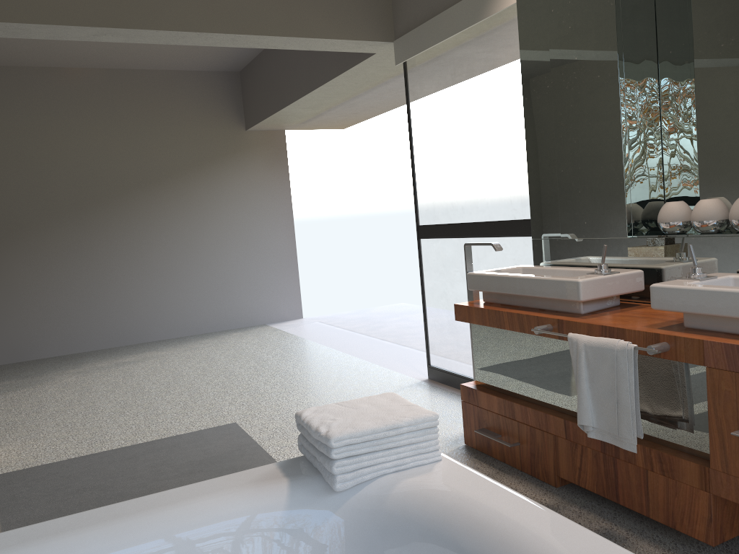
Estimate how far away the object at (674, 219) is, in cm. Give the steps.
Endpoints: (657, 217), (690, 217)
Real size ~ 13.7 cm
Size in the image = 690 - 657 = 33 px
Focal length ~ 640 px
Depth = focal length * real size / size in the image = 640 * 13.7 / 33 = 265.7 cm
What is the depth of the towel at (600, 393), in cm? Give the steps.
Endpoints: (601, 336), (608, 443)
Real size ~ 36.8 cm
Size in the image = sqrt((608 - 601)**2 + (443 - 336)**2) = 107 px
Depth = focal length * real size / size in the image = 640 * 36.8 / 107 = 220.1 cm
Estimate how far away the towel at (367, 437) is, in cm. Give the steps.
Endpoints: (297, 447), (438, 419)
Real size ~ 39.5 cm
Size in the image = sqrt((438 - 297)**2 + (447 - 419)**2) = 144 px
Depth = focal length * real size / size in the image = 640 * 39.5 / 144 = 175.6 cm
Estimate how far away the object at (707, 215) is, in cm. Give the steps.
Endpoints: (690, 215), (728, 215)
Real size ~ 14.6 cm
Size in the image = 728 - 690 = 38 px
Depth = focal length * real size / size in the image = 640 * 14.6 / 38 = 245.9 cm
